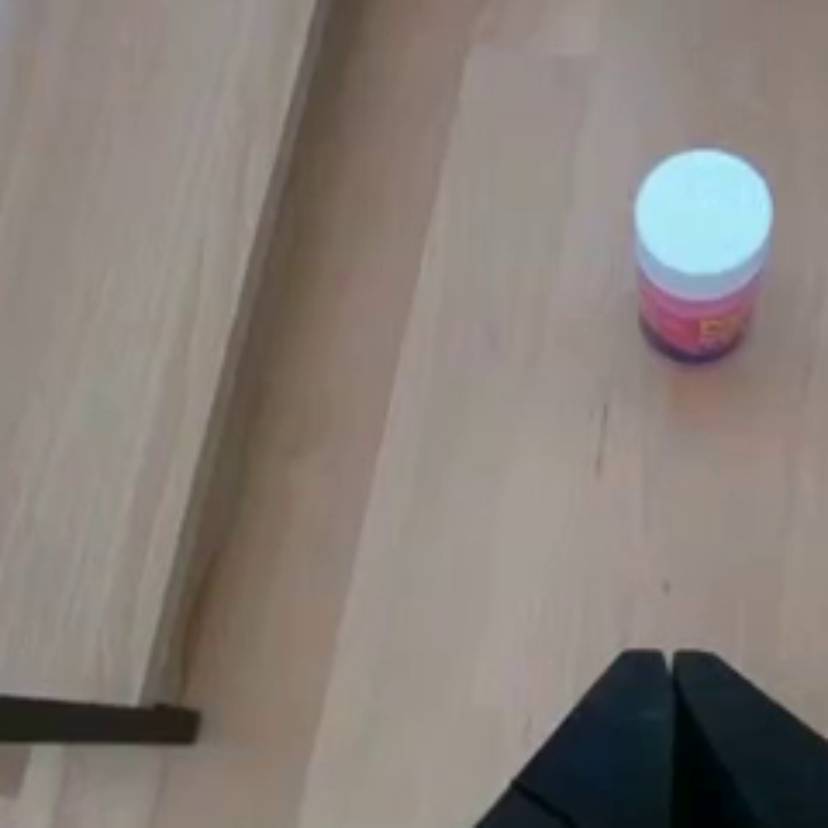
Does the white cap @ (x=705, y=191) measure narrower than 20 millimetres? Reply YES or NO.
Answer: NO.
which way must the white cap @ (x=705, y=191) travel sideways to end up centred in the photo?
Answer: left
